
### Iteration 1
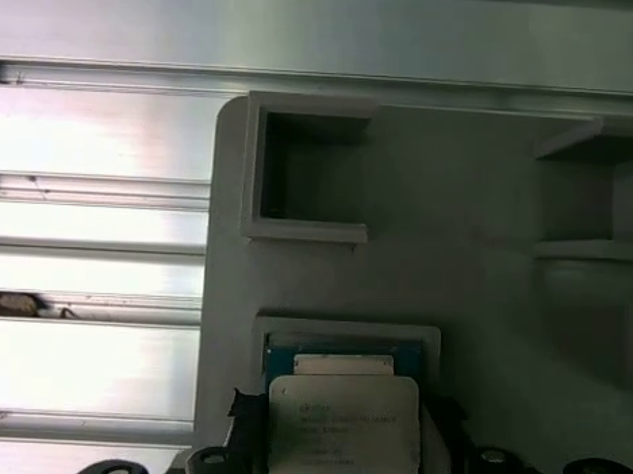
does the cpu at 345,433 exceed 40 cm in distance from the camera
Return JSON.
{"value": false}
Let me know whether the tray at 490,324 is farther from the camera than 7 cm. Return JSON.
{"value": true}
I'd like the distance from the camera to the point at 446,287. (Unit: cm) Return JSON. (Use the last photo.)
{"value_cm": 17.8}

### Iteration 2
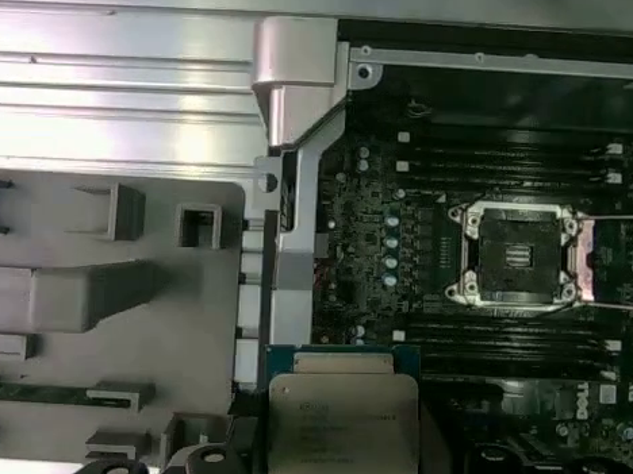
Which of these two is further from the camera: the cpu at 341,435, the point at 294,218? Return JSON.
{"value": "point at 294,218"}
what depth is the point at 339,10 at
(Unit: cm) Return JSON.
{"value_cm": 39.8}

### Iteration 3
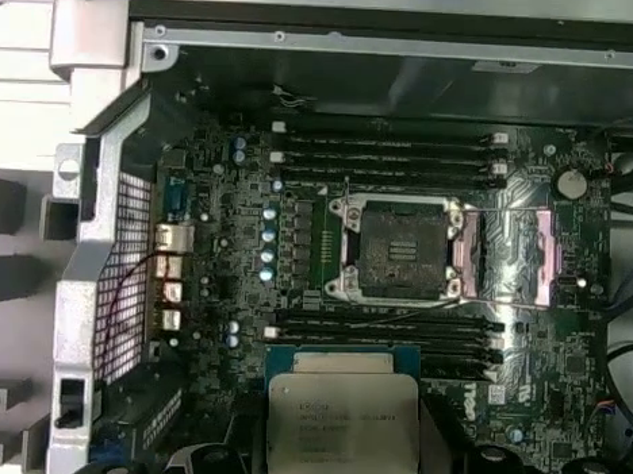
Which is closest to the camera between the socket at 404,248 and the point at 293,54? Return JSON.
{"value": "point at 293,54"}
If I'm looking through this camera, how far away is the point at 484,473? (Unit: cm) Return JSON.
{"value_cm": 10.9}
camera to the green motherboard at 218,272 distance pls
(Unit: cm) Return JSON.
{"value_cm": 36.8}

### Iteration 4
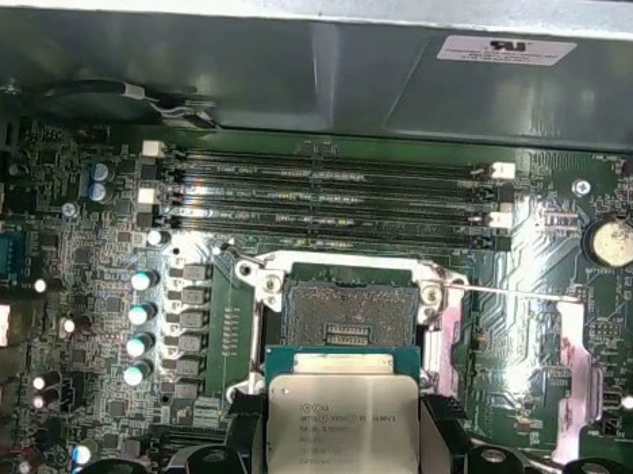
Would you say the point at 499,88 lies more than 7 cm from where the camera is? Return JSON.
{"value": true}
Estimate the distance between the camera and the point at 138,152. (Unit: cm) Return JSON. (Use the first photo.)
{"value_cm": 18.1}
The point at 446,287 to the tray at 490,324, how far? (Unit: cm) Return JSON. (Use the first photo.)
{"value_cm": 1.9}

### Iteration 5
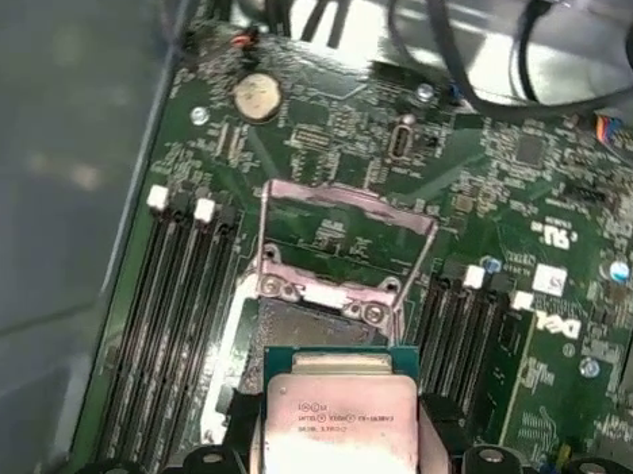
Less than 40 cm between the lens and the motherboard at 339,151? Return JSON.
{"value": true}
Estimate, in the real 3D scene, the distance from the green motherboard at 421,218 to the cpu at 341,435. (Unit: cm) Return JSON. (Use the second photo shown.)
{"value_cm": 24.2}
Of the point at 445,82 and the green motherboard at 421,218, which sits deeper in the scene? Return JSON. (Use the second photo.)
{"value": "green motherboard at 421,218"}
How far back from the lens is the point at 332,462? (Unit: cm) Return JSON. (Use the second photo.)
{"value_cm": 15.4}
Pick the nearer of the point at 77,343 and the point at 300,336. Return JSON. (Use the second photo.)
{"value": "point at 300,336"}
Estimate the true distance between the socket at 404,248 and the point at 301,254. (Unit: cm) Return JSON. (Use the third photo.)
{"value_cm": 7.0}
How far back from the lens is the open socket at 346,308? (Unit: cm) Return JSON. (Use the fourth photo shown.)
{"value_cm": 23.6}
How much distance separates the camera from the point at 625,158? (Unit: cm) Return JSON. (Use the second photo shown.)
{"value_cm": 38.5}
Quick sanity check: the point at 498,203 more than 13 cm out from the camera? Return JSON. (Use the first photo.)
{"value": true}
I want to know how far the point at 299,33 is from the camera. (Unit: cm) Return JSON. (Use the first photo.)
{"value_cm": 18.4}
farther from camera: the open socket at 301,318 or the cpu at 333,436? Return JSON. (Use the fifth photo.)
{"value": "open socket"}
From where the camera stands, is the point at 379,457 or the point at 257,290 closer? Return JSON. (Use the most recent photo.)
{"value": "point at 379,457"}
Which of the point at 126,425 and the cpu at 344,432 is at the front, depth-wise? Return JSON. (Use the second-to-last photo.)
{"value": "cpu at 344,432"}
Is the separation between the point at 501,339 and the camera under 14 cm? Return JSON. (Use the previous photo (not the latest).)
{"value": false}
